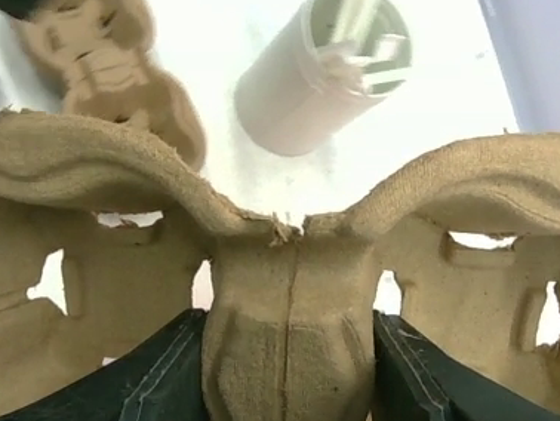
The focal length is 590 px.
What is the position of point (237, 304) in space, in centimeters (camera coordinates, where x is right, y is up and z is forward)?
(-0.8, -1.8, 10.9)

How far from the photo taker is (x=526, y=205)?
0.359ft

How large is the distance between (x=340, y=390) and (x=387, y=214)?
0.034 metres

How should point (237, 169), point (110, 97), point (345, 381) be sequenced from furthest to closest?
1. point (237, 169)
2. point (110, 97)
3. point (345, 381)

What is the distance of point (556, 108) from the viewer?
71.9 cm

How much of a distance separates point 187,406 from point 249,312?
0.023m

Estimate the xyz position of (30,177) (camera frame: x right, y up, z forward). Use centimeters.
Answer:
(-5.0, 0.7, 11.7)

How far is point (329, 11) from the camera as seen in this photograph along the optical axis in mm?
482

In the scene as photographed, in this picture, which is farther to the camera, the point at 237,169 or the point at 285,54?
the point at 237,169

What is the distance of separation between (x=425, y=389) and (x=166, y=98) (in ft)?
1.428

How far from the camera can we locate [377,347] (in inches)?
4.75

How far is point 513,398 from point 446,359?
18 millimetres

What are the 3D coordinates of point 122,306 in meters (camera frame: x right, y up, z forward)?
(-0.040, -0.024, 0.150)

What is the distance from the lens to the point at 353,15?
470mm

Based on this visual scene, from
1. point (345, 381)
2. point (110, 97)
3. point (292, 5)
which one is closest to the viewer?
point (345, 381)

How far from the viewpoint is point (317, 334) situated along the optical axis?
0.105 metres

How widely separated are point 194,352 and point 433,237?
0.060 meters

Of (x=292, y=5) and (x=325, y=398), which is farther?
(x=292, y=5)

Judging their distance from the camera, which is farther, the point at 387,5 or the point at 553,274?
the point at 387,5

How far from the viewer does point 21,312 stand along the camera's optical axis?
0.149 m

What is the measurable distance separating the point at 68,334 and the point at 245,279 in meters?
0.069

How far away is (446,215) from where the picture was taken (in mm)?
123

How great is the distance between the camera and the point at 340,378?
0.108 m
